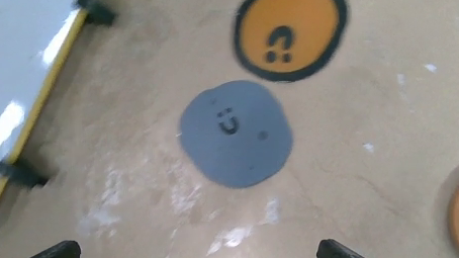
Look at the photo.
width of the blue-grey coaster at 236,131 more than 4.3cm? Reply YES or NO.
YES.

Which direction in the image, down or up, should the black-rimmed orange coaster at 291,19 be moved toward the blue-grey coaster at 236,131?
Down.

